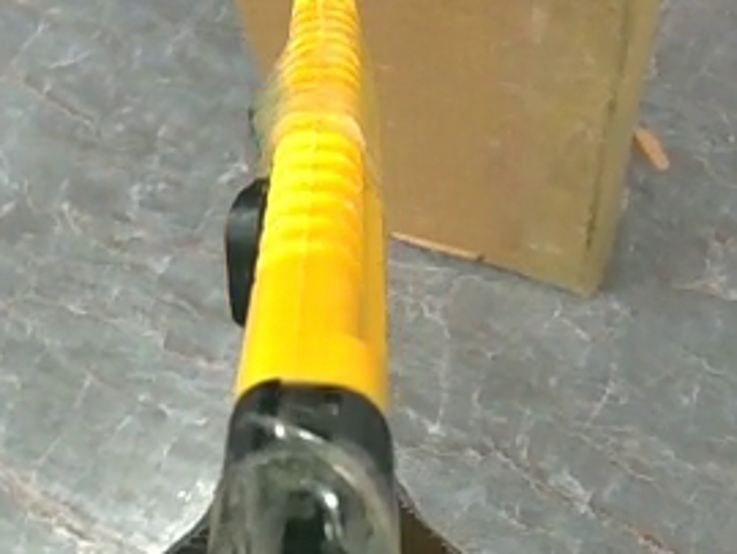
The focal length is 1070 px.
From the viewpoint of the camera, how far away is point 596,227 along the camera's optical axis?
0.949ft

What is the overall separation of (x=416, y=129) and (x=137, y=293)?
11.3 cm

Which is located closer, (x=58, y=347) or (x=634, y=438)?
(x=634, y=438)

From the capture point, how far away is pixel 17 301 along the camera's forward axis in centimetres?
33.9

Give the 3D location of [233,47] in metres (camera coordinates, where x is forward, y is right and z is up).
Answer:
(0.374, -0.047, 0.080)

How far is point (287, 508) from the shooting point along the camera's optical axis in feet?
0.213

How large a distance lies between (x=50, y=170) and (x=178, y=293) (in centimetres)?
6.8

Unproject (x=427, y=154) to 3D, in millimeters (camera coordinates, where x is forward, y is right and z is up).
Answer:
(285, 15, 32)

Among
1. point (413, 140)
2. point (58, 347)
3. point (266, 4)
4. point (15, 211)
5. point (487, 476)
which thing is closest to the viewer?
point (266, 4)

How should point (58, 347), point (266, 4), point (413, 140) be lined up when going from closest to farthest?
point (266, 4), point (413, 140), point (58, 347)

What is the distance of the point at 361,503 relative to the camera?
0.066 m

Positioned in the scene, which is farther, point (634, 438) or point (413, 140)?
point (634, 438)

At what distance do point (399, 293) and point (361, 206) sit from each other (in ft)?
0.785

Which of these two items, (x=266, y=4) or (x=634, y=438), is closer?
(x=266, y=4)

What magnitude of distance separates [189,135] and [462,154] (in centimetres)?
11.8

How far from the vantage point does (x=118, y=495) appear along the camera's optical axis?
0.309m

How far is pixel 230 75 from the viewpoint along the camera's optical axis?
369 mm

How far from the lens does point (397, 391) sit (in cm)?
31.6

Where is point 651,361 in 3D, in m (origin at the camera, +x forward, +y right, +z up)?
(0.314, 0.082, -0.025)

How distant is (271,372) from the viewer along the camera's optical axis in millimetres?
72

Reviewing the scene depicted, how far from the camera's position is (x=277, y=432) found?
6.8cm

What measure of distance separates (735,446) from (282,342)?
0.255m

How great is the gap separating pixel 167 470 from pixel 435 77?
140 millimetres
